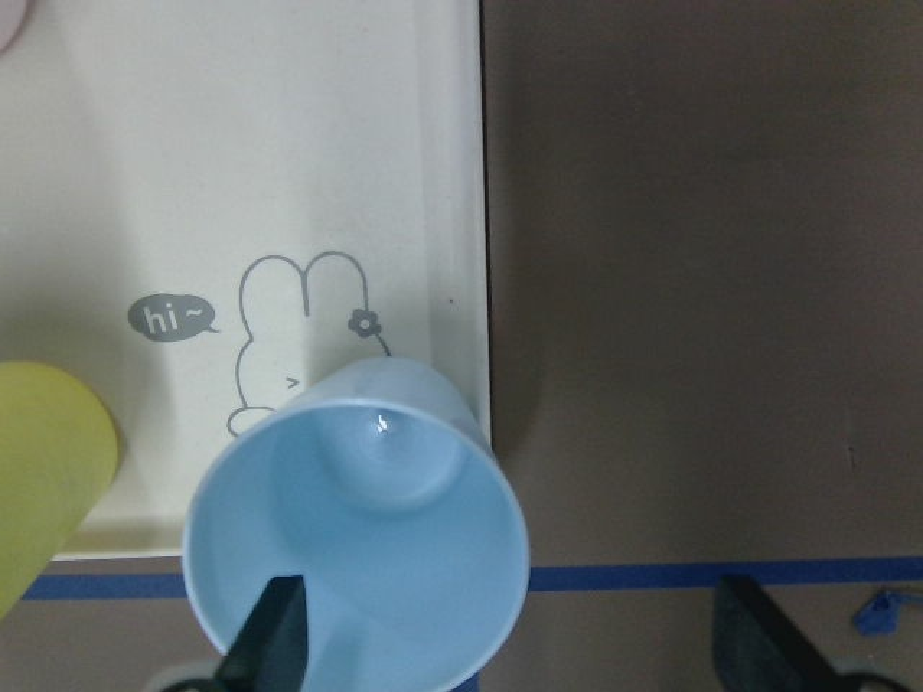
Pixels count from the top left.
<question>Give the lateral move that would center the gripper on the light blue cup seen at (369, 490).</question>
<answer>Probably 46 mm left.</answer>
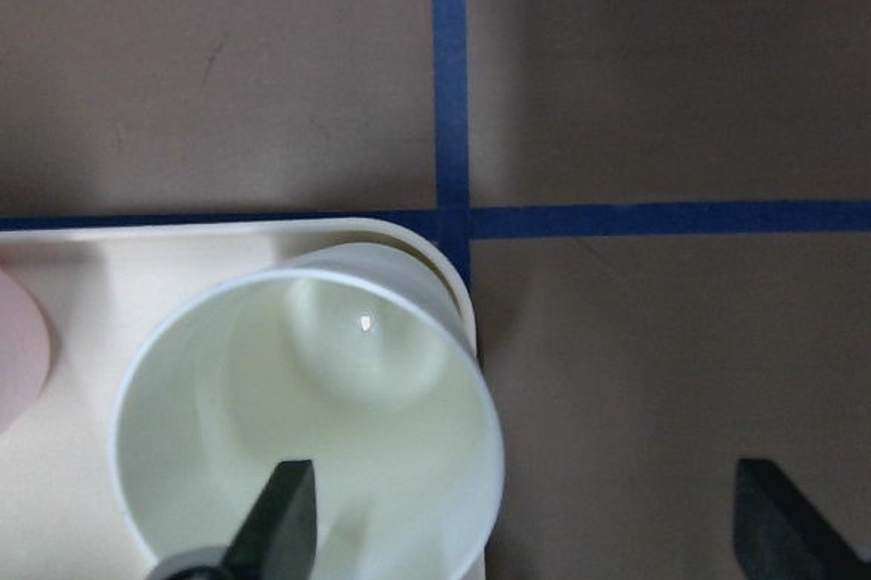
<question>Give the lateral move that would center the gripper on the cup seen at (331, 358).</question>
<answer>Probably 59 mm left.</answer>
